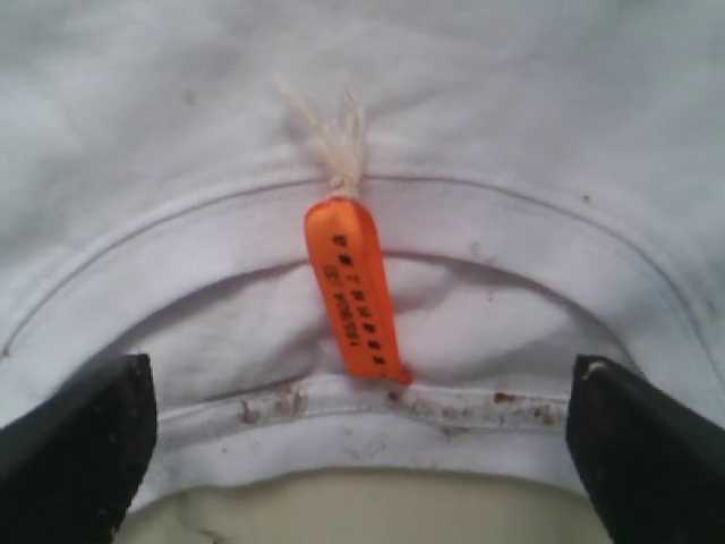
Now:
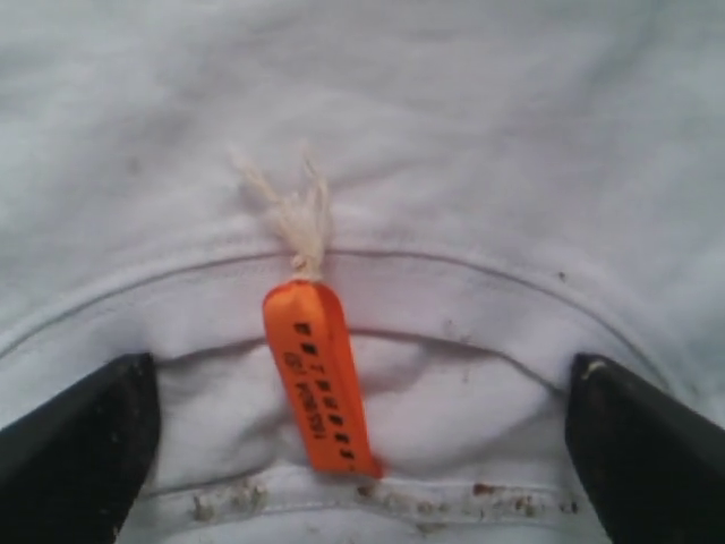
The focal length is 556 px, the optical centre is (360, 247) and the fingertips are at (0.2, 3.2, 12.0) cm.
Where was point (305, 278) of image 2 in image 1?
[343, 195]
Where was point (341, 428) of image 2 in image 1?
[374, 336]
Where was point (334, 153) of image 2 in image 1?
[370, 82]
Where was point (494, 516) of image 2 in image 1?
[513, 422]
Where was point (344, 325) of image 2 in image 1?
[378, 246]
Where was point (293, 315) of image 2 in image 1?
[332, 229]
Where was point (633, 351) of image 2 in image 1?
[656, 271]
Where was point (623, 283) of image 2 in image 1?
[646, 206]
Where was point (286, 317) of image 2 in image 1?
[325, 231]
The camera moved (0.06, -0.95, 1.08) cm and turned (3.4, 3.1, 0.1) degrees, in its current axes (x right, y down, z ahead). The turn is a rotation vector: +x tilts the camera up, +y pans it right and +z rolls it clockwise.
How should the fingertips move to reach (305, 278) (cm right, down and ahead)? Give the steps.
Match in image 1: (343, 195)
Lens distortion: small
Without the rotation = (343, 195) rotated by (-3.4, -3.1, -0.1) degrees = (313, 228)
Shift in y = 228 - 278 = -50 px
Pixels from centre = 228 - 247 = -19 px
Depth = (focal length * move down - pixels from centre * move ahead) / shift = (556 * (-0.95) - (-19) * 1.08) / (-50) = (-528.2 - (-20.52)) / (-50) = -507.68 / (-50) = 10.2 cm
Right of the camera = (x - centre x) * depth / focal length = (305 - 360) * 10.2 / 556 = -1.0 cm
Down from the camera = (y - centre y) * depth / focal length = (278 - 247) * 10.2 / 556 = 0.6 cm
From the fingertips = (right, down, depth) - fingertips = (-1.0, 0.6, 10.2) - (0.2, 3.2, 12.0) = (-1.2, -2.6, -1.8) cm
Between the fingers? no
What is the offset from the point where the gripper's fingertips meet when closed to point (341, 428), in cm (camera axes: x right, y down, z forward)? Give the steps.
Match in image 1: (374, 336)
Lens distortion: small
Without the rotation = (374, 336) rotated by (-3.4, -3.1, -0.1) degrees = (344, 370)
Shift in y = 370 - 428 = -58 px
Pixels from centre = 370 - 247 = 123 px
Depth = (focal length * move down - pixels from centre * move ahead) / shift = (556 * (-0.95) - 123 * 1.08) / (-58) = (-528.2 - 132.84) / (-58) = -661.04 / (-58) = 11.4 cm
Right of the camera = (x - centre x) * depth / focal length = (341 - 360) * 11.4 / 556 = -0.4 cm
Down from the camera = (y - centre y) * depth / focal length = (428 - 247) * 11.4 / 556 = 3.7 cm
From the fingertips = (right, down, depth) - fingertips = (-0.4, 3.7, 11.4) - (0.2, 3.2, 12.0) = (-0.6, 0.5, -0.6) cm
Between the fingers? yes
